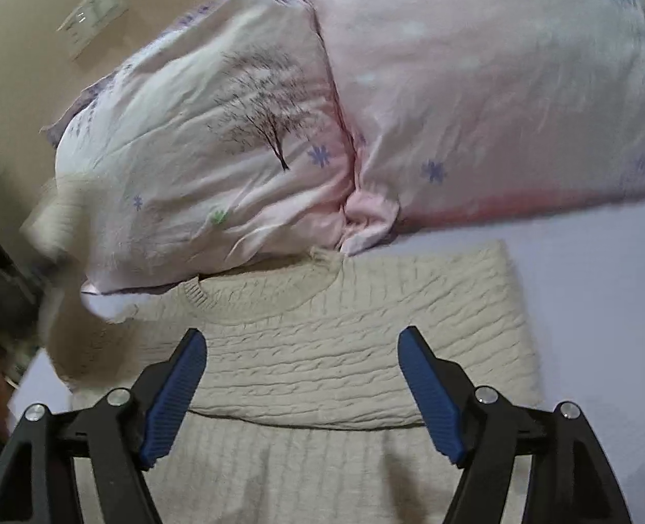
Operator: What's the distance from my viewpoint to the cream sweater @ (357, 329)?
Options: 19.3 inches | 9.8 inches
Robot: 9.8 inches
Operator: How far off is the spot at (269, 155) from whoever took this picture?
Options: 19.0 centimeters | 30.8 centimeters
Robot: 30.8 centimeters
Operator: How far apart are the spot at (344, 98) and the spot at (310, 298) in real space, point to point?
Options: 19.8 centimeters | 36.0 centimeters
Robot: 19.8 centimeters
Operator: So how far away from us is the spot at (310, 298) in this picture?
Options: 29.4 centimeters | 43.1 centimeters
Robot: 29.4 centimeters
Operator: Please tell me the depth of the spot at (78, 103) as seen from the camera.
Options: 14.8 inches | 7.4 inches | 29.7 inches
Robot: 14.8 inches
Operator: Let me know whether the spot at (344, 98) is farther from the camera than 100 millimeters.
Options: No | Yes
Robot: Yes
